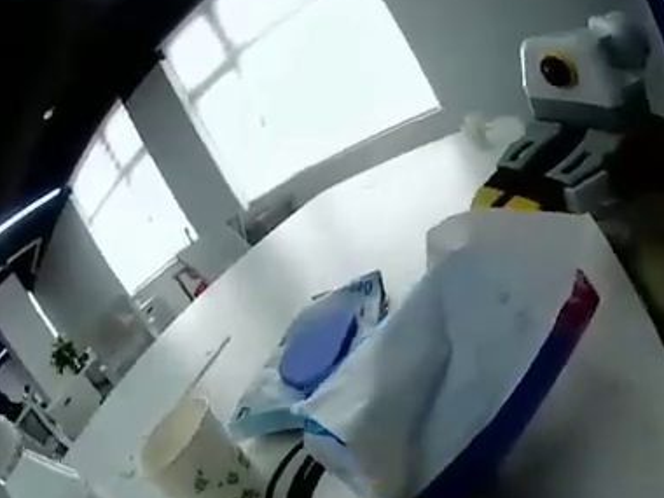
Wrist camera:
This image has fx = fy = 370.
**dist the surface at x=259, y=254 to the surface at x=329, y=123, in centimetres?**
About 162.8 centimetres.

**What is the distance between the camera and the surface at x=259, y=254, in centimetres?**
Maybe 130.3 centimetres.

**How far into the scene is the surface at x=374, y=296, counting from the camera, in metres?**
Estimated at 0.404 metres.

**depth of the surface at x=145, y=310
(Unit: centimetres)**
Roughly 339.0 centimetres from the viewpoint.

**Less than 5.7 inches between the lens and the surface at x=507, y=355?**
Yes.

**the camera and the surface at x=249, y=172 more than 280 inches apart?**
No.

